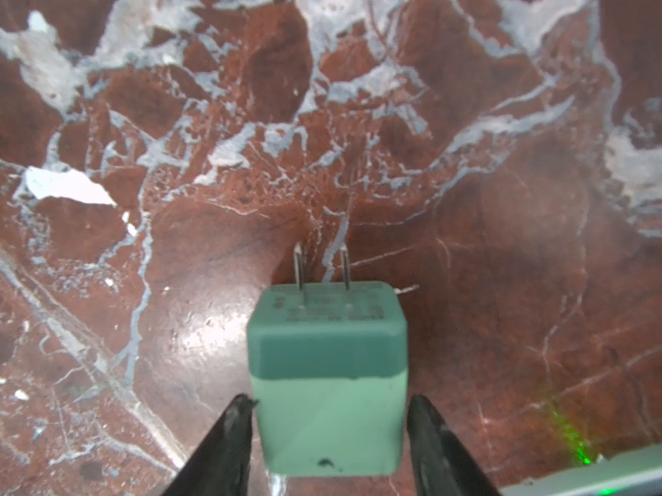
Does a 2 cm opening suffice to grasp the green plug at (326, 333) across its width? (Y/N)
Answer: N.
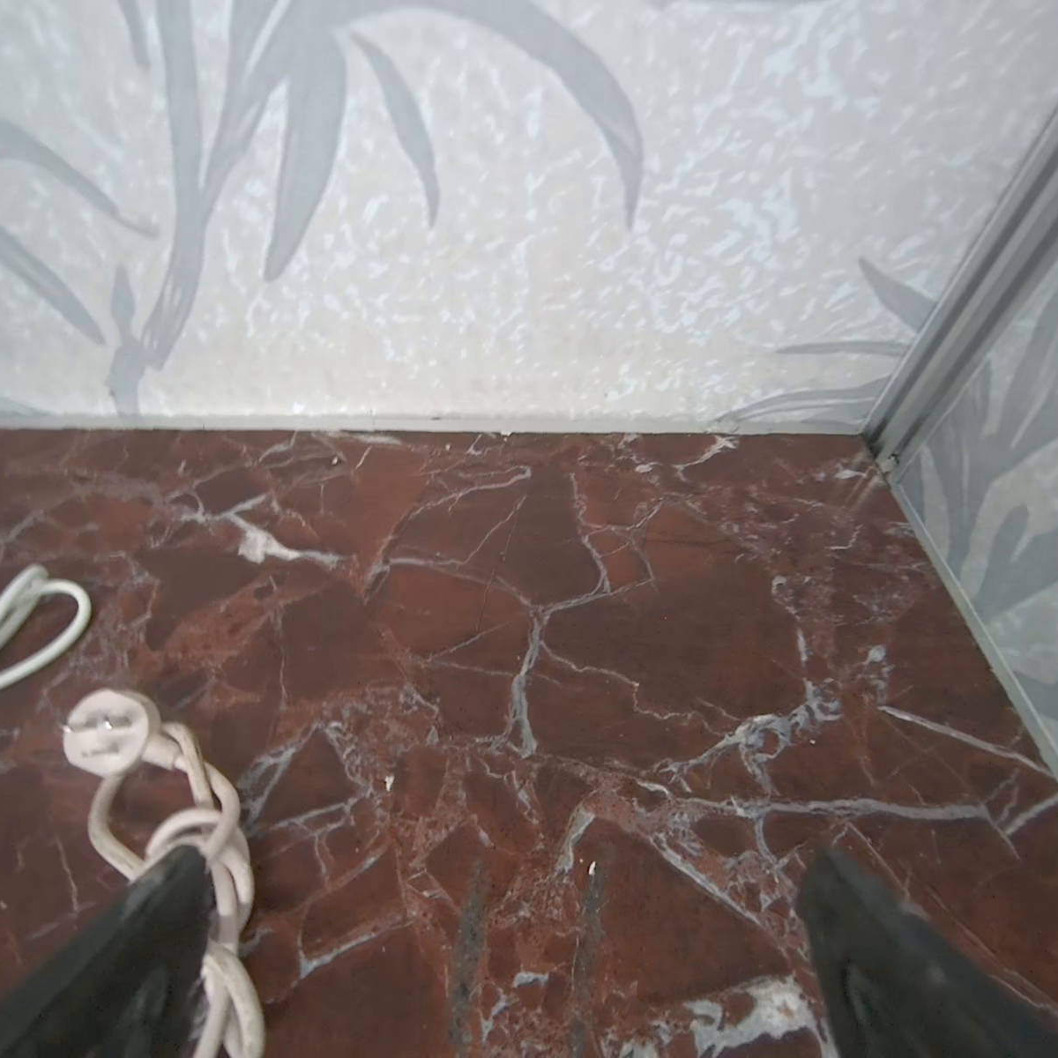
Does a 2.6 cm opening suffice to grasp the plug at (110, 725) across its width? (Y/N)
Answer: N.
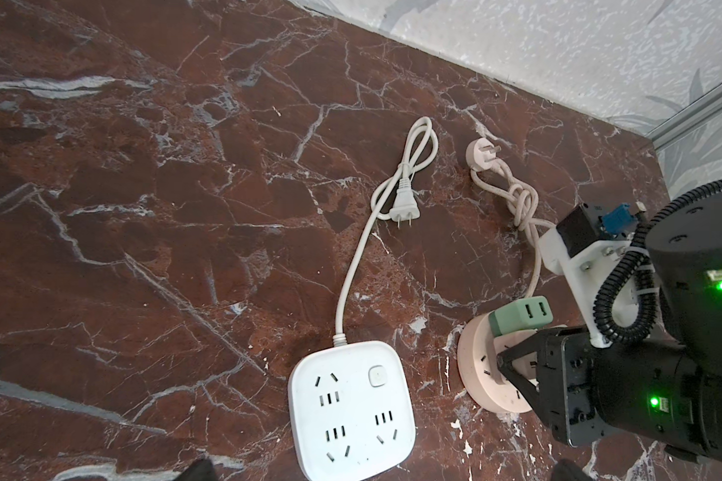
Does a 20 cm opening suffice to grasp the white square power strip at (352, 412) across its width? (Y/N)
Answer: Y.
